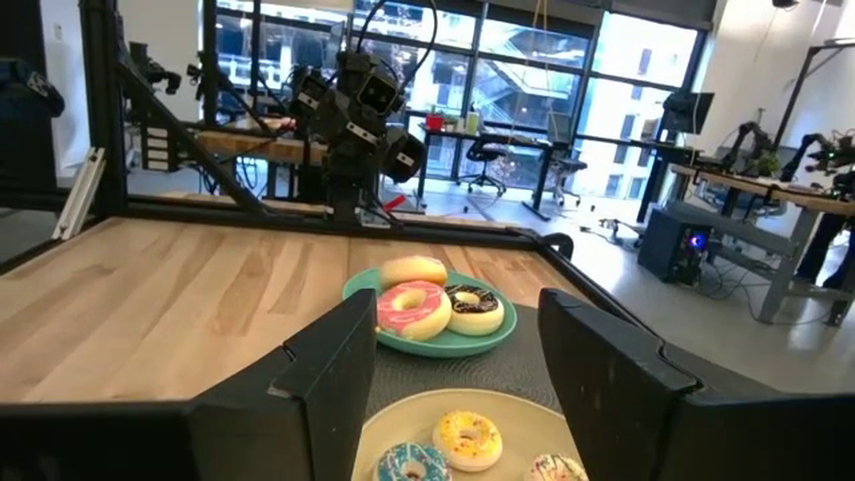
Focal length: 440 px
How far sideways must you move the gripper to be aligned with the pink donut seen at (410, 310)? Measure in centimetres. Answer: Best guess: 2.9 centimetres left.
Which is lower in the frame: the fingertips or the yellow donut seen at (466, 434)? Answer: In the frame, the yellow donut seen at (466, 434) appears lower than the fingertips.
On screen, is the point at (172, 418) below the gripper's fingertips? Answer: Yes.
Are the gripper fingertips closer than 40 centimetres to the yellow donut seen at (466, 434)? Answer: Yes.
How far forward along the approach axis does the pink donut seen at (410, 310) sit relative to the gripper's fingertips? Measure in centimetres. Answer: Around 30.2 centimetres forward.
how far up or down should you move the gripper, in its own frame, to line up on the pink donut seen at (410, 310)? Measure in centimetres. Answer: You'd move 17.0 centimetres down.
